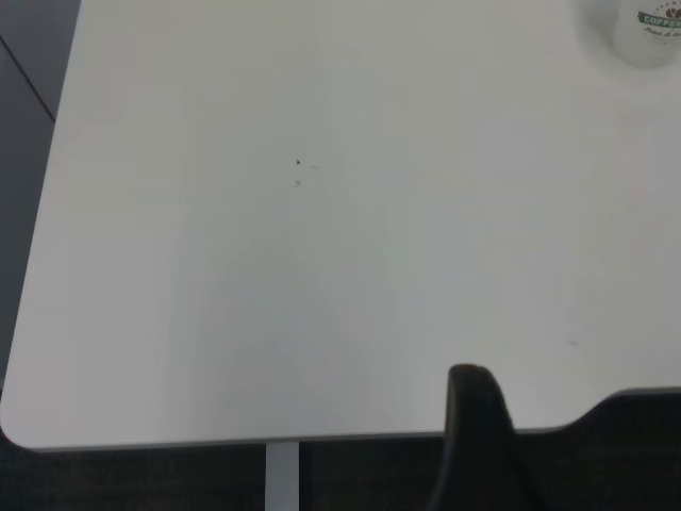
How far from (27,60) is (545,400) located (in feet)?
3.135

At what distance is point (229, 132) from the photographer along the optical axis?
58.2 centimetres

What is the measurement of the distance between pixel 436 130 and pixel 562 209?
5.03 inches

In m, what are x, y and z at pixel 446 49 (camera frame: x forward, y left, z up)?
(0.615, -0.092, 0.201)

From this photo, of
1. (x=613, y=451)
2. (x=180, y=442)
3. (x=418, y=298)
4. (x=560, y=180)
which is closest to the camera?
(x=180, y=442)

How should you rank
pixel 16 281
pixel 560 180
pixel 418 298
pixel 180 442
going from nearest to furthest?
pixel 180 442 → pixel 418 298 → pixel 560 180 → pixel 16 281

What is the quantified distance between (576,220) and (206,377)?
1.044 feet

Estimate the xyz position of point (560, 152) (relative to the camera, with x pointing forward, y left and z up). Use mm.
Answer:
(563, -182, 95)

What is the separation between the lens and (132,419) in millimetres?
475

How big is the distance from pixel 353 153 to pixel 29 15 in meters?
0.703

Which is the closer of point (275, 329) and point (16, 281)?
point (275, 329)

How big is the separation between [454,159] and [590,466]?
88.6 cm

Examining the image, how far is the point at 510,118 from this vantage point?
58.0 cm

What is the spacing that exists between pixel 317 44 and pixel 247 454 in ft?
2.920

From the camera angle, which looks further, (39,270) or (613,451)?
(613,451)

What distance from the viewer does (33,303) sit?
1.695 feet

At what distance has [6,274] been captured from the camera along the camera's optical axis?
0.948m

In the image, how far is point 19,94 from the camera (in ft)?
3.385

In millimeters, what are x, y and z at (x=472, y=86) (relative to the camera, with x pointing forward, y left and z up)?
(596, -114, 161)

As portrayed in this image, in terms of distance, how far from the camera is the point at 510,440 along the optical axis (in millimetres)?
98

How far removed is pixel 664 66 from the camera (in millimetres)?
600

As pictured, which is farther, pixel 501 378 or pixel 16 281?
pixel 16 281

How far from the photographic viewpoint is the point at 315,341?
497 millimetres
